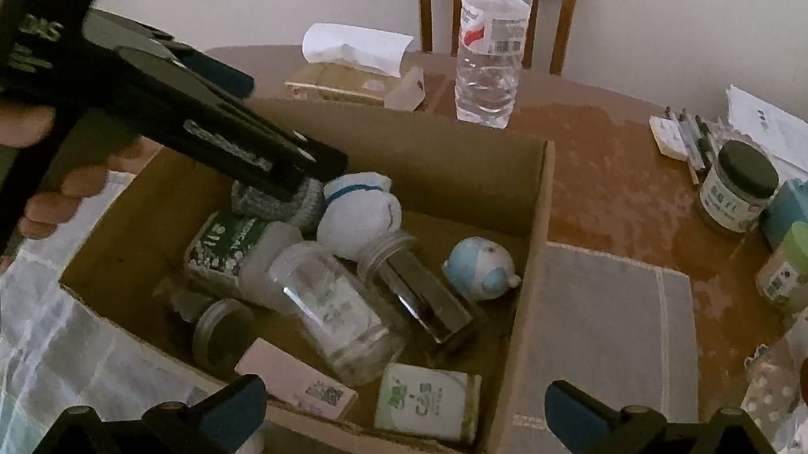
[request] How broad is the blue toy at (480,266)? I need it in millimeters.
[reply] 47 mm, roughly.
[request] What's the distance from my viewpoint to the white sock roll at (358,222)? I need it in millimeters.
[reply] The depth is 319 mm.
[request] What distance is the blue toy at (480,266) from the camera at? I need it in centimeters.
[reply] Around 29.6 cm.
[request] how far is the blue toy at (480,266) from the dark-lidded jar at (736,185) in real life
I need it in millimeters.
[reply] Best guess: 278 mm.
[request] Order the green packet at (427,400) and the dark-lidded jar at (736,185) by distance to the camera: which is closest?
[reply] the green packet
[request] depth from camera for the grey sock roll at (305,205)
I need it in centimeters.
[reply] Depth: 34.2 cm.
